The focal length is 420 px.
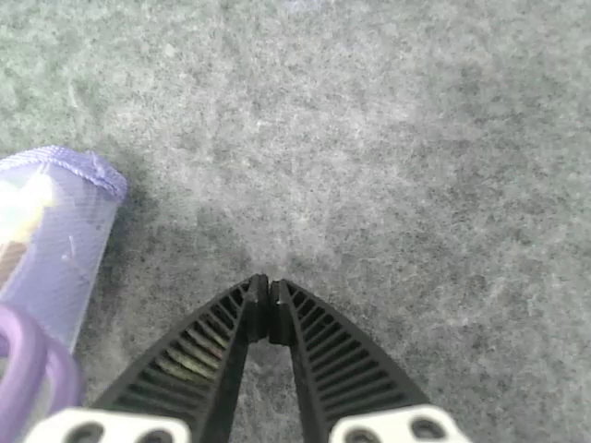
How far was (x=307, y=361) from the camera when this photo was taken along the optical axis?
92mm

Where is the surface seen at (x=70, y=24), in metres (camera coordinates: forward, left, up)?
(0.166, 0.093, 0.079)

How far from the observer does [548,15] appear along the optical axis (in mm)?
158

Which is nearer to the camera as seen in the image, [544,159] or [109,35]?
[544,159]

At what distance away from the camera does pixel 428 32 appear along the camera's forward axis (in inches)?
6.24

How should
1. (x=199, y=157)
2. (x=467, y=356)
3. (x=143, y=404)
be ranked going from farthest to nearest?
(x=199, y=157) > (x=467, y=356) > (x=143, y=404)

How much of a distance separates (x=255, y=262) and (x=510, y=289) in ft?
0.270

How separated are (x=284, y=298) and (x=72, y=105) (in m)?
0.113

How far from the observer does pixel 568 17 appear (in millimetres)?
158

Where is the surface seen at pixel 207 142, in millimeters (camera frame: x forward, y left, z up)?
(151, 35, 29)

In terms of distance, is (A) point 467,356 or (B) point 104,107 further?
(B) point 104,107

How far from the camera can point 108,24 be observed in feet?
0.541

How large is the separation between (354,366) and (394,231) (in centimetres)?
6.0

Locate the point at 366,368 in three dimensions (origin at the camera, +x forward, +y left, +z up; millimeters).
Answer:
(92, -13, -32)

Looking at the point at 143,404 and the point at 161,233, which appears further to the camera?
the point at 161,233

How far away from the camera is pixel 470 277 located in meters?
0.134

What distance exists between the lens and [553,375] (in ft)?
0.412

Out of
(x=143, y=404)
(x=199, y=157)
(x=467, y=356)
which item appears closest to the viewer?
(x=143, y=404)

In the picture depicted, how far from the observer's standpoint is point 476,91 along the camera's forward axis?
0.151 metres

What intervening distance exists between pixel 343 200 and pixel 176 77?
79mm

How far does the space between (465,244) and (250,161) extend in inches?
3.09

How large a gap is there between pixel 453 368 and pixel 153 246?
4.11 inches

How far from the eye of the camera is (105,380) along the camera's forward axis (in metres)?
0.132
